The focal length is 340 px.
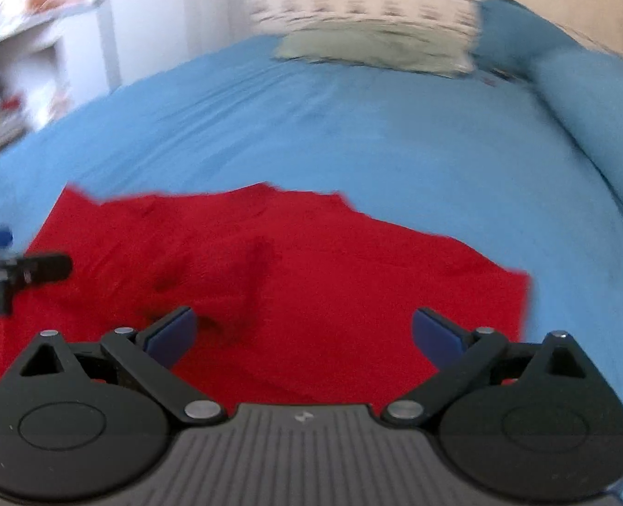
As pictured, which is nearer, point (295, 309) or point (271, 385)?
point (271, 385)

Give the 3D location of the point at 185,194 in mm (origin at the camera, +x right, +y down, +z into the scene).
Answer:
(-153, -70, 394)

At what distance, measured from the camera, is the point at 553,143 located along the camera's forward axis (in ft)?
1.661

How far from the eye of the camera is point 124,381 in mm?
71

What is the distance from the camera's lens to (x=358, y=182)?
410 mm

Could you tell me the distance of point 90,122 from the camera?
24.27 inches

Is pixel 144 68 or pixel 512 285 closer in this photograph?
pixel 512 285

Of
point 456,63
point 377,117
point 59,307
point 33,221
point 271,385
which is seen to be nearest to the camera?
point 271,385

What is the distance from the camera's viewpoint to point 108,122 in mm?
605

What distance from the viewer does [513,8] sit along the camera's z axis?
872 mm

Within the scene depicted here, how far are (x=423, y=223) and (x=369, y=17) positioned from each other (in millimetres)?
1254

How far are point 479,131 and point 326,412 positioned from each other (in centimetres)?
62.1

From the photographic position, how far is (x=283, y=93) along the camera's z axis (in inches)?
27.67

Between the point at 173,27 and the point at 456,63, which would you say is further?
the point at 173,27

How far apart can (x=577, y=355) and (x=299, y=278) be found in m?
0.226

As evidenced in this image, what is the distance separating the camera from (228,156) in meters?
0.468

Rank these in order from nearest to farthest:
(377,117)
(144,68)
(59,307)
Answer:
(59,307) < (377,117) < (144,68)

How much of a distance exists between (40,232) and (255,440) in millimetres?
420

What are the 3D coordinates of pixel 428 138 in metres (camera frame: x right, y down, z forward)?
(0.190, -0.181, 0.510)

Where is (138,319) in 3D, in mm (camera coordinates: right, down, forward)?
(-138, 55, 248)

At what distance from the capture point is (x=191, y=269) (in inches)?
11.33

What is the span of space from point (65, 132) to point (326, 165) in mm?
593

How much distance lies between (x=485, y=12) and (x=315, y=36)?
0.683 m
